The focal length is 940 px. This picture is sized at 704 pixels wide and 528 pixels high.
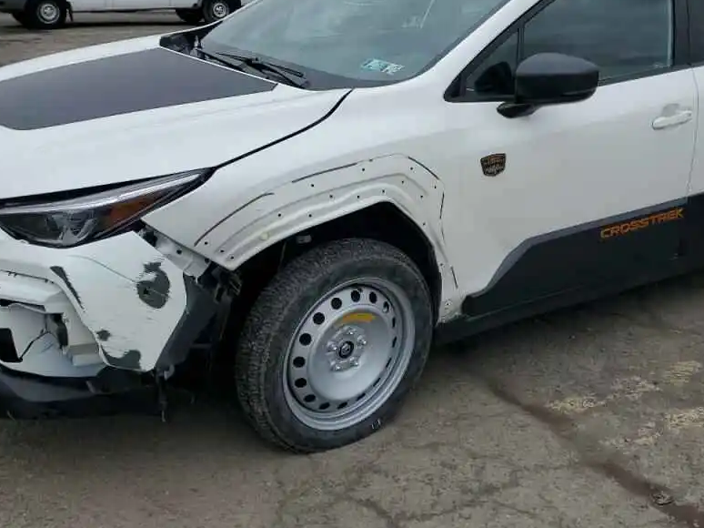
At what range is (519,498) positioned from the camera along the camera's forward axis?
3.15 meters

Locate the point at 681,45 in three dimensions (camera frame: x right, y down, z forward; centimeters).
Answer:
(143, -95, 399)

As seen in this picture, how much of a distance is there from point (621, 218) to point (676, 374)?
738mm

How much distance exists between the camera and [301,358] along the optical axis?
10.5 ft

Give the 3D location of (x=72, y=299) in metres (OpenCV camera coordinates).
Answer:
(-0.78, 0.10, 2.68)

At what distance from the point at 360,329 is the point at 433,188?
0.55 m

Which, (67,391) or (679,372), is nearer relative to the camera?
(67,391)

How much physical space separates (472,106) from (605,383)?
1.37 meters

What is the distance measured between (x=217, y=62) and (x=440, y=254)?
120 cm

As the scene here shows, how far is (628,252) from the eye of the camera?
396 centimetres

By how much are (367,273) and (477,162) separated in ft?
1.90

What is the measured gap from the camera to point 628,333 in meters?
4.42

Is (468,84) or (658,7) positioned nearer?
(468,84)

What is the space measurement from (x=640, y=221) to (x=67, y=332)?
2.37 m

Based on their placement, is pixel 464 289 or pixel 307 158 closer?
pixel 307 158

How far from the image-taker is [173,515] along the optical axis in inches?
120

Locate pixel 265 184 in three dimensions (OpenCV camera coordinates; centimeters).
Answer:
(-26, -24, 288)

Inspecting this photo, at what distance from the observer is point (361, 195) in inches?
121

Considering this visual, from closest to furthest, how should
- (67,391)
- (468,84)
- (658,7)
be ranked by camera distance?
(67,391) < (468,84) < (658,7)

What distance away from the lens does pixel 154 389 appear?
9.62 ft

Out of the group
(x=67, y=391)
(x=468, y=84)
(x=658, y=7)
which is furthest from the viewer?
(x=658, y=7)

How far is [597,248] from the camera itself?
382cm

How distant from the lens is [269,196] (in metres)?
2.89
